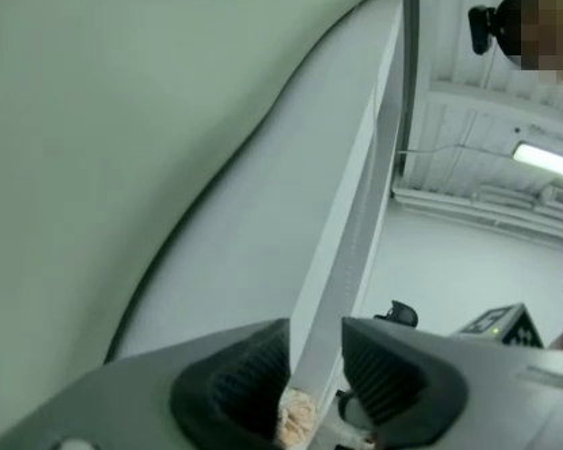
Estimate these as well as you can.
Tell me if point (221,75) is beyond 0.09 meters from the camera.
Yes.
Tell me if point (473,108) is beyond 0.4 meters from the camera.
Yes.
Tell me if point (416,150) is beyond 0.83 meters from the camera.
Yes.
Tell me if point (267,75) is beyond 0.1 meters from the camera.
Yes.
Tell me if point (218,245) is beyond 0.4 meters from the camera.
No.
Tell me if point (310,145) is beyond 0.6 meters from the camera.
No.
